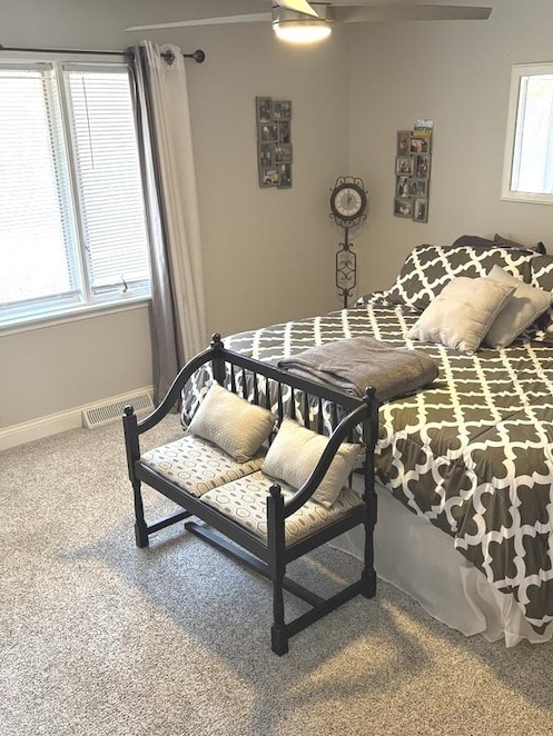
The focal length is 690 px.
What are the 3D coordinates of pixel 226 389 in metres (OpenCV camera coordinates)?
(-0.23, 0.10, 3.20)

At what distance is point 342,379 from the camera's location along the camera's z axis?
2.84m

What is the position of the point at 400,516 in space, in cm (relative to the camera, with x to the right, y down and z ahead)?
(50, 60, 276)

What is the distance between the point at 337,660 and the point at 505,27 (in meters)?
3.67

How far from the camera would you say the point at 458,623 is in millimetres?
2574

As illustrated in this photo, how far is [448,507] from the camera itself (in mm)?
2482

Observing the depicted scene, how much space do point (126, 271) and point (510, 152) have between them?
8.27ft

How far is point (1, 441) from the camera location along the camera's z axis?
412 centimetres

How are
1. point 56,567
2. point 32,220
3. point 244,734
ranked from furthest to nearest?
point 32,220
point 56,567
point 244,734

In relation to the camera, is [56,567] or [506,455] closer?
[506,455]

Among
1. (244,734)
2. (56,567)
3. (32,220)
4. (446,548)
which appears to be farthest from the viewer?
(32,220)

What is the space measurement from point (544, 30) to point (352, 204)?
1708 mm

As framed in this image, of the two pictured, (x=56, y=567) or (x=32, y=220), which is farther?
(x=32, y=220)

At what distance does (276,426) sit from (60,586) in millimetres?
1141

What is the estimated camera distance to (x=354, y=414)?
99.5 inches

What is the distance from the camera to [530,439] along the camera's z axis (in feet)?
8.14

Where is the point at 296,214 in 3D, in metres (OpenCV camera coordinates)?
(0.15, -1.15, 5.13)

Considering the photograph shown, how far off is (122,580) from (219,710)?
85 cm

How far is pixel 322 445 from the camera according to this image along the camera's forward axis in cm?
262

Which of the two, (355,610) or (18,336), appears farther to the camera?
(18,336)

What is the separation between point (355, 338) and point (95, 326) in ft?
6.07

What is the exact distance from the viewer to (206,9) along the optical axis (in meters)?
4.28

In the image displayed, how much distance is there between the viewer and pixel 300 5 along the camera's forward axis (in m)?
2.15
